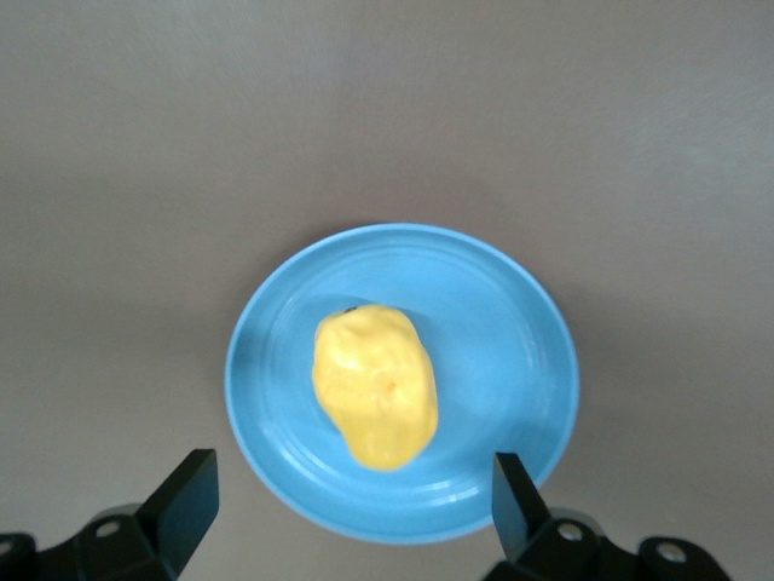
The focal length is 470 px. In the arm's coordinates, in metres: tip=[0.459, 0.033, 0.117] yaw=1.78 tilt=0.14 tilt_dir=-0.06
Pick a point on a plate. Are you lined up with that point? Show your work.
Plate: pixel (492, 332)
Where the gripper would land: (371, 382)
Offset right in the image ≈ 0.067 m
Offset up in the image ≈ 0.008 m
Image right, in the arm's axes = (cos(yaw), sin(yaw)) = (cos(1.78), sin(1.78)) = (-0.208, 0.978)
Image up, in the arm's axes = (-sin(yaw), cos(yaw)) = (-0.978, -0.208)
Move = offset right * image right + offset up * image up = 0.067 * (-0.208, 0.978) + 0.008 * (-0.978, -0.208) = (-0.022, 0.064) m
Goal = tip + move = (0.459, 0.033) + (-0.022, 0.064) = (0.437, 0.097) m
Distance to move = sqrt((-0.022)^2 + 0.064^2) = 0.068 m
Lined up (within 0.02 m)? 0.068 >= 0.02, so no
